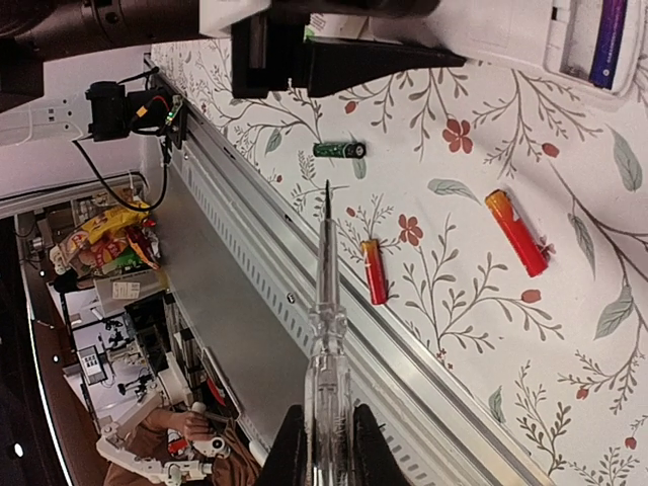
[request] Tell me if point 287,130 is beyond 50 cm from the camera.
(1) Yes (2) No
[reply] (2) No
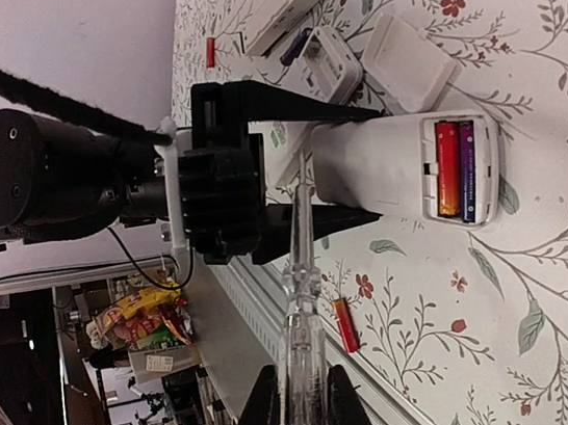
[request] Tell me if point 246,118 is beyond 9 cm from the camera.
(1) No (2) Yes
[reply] (2) Yes
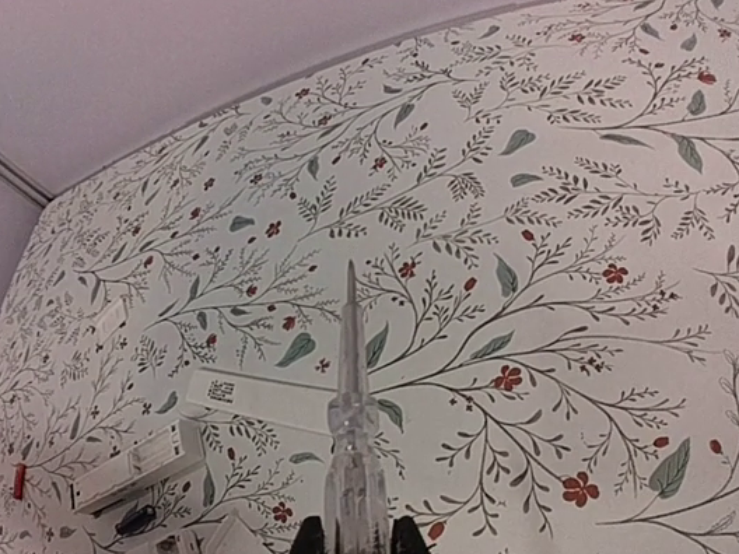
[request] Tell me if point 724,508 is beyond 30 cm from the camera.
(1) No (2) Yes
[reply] (1) No
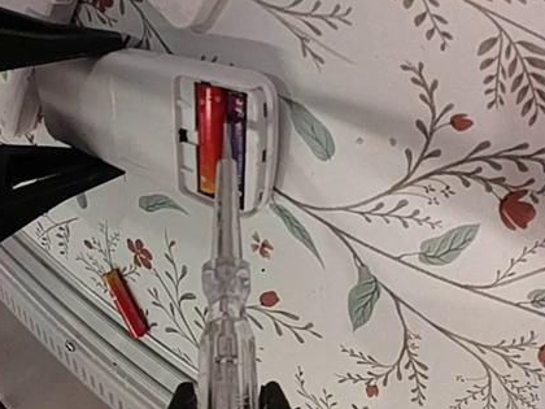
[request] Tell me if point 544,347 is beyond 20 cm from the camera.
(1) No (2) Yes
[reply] (1) No
